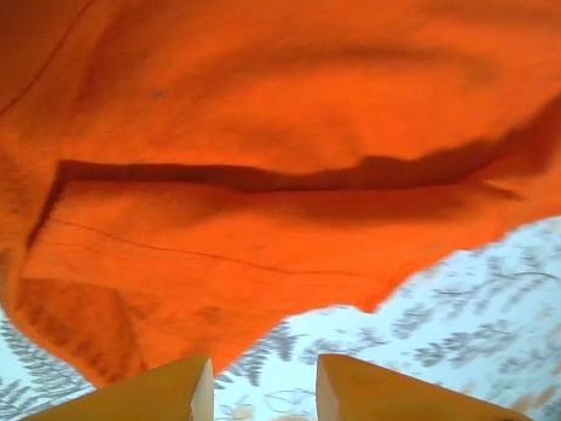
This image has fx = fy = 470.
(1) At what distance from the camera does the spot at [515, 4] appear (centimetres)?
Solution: 19 cm
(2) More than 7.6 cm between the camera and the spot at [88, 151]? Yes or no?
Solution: yes
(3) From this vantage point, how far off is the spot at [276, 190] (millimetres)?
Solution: 162 mm
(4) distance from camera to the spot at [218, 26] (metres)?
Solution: 0.13 m
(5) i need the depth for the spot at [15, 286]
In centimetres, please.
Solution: 12 cm
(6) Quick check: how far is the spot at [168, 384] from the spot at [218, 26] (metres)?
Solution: 0.10 m
